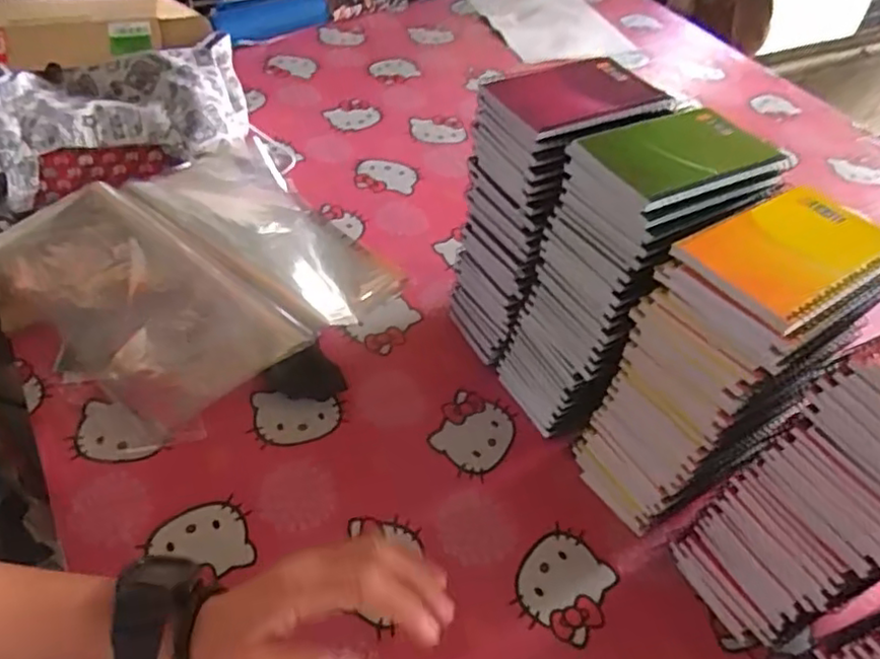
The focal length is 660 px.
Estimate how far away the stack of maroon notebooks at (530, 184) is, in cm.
62.4
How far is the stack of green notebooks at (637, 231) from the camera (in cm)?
56.7
